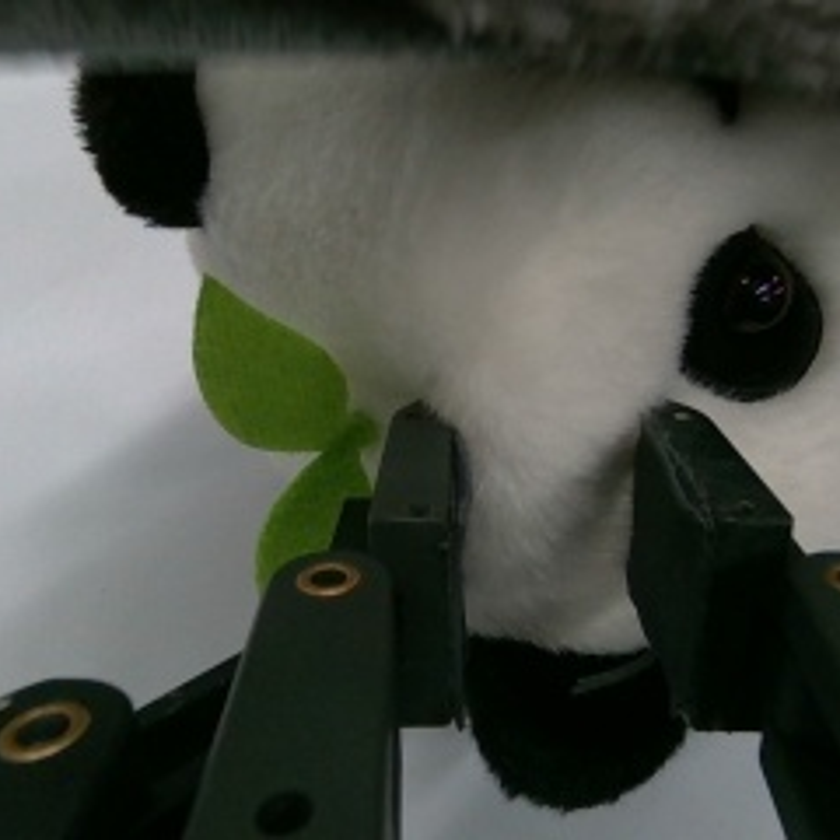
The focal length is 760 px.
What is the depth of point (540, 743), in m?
0.14
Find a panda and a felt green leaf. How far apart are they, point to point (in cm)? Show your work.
Panda: at (565, 250), depth ≈ 10.7 cm
Felt green leaf: at (271, 379), depth ≈ 10.7 cm
Offset in the image plane ≈ 4.5 cm
Depth offset = 10.7 - 10.7 = 0.0 cm
Distance = √(offset in the image plane² + depth offset²) = √(4.5² + 0.0²) = 4.5 cm
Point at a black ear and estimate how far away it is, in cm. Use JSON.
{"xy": [152, 183], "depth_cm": 11.4}
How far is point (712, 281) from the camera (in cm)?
10.1
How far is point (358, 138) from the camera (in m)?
0.11
